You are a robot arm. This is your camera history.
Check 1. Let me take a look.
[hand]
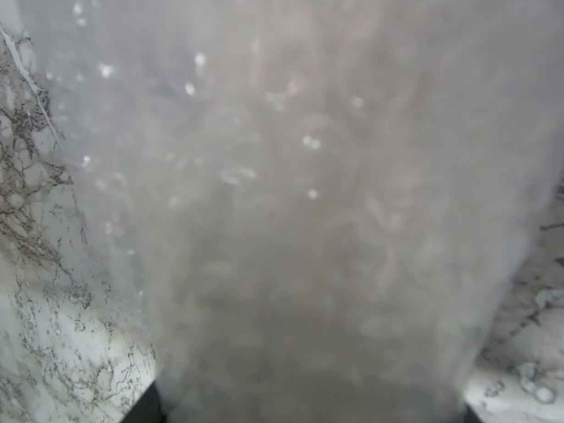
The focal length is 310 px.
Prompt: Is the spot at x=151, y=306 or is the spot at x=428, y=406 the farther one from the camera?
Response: The spot at x=151, y=306, it's more distant.

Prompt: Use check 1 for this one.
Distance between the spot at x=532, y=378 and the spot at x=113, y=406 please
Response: They're about 9.9 in apart.

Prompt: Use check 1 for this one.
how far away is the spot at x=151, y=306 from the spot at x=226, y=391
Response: Around 2.5 in, point to point.

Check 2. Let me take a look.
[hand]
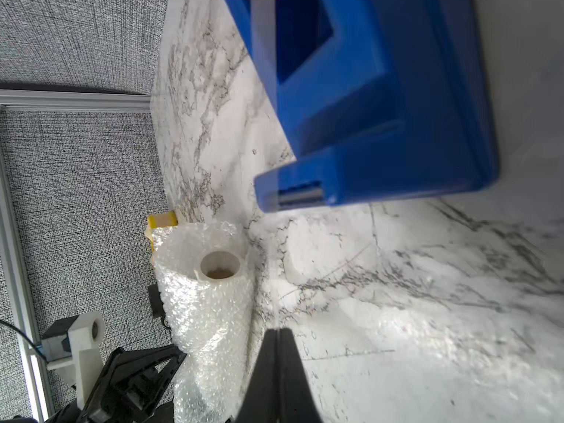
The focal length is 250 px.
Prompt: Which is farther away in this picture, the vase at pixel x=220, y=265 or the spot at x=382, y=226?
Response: The vase at pixel x=220, y=265, it's more distant.

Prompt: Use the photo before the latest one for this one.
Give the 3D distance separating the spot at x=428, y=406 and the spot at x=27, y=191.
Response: I get 10.4 in.

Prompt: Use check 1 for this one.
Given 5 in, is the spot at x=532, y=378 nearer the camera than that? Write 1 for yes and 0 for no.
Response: 1

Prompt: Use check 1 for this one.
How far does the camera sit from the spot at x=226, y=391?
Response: I'd say 5.5 in.

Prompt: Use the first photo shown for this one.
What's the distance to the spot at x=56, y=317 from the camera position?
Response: Looks like 9.7 in.

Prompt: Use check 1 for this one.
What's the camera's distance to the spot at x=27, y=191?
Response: Depth: 8.8 in.

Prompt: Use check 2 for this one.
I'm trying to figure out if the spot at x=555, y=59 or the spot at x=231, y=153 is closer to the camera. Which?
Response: The spot at x=555, y=59.

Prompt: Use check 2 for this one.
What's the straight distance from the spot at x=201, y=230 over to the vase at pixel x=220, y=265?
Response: Roughly 1.6 in.

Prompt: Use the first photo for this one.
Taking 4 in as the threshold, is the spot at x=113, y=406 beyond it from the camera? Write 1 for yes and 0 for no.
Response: 1

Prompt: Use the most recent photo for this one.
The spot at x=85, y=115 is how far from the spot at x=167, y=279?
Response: Just about 29.8 in.

